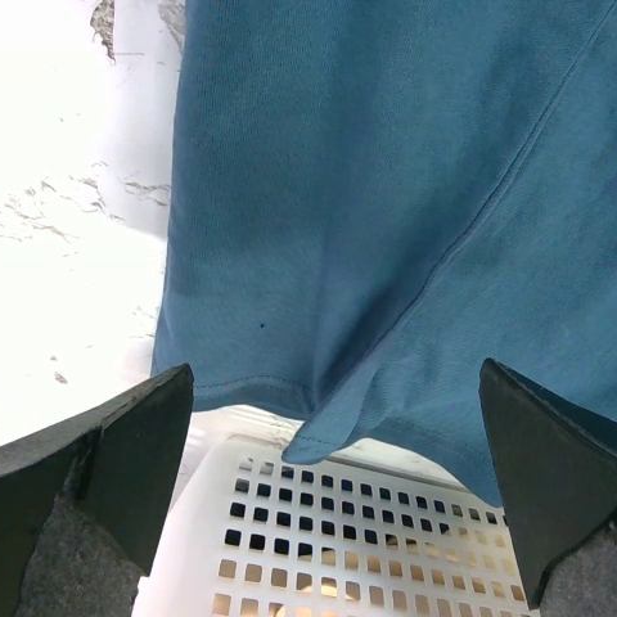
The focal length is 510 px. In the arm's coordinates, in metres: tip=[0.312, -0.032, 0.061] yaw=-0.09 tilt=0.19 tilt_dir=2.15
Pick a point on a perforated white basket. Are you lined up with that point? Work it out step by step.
Perforated white basket: at (270, 539)
Going straight down, the gripper lands at: (346, 291)
Error right in the image ~ -0.027 m
Error up in the image ~ -0.103 m
Image right, in the arm's axes = (cos(yaw), sin(yaw)) = (cos(-0.09), sin(-0.09)) = (0.996, -0.090)
Image up, in the arm's axes = (-sin(yaw), cos(yaw)) = (0.090, 0.996)
Move = error right * image right + error up * image up = -0.027 * (0.996, -0.090) + (-0.103) * (0.090, 0.996) = (-0.036, -0.100) m
Goal = tip + move = (0.312, -0.032) + (-0.036, -0.100) = (0.276, -0.132) m
Distance to move = sqrt((-0.036)**2 + (-0.100)**2) = 0.106 m
Lined up (within 0.02 m)? 0.106 >= 0.02, so no
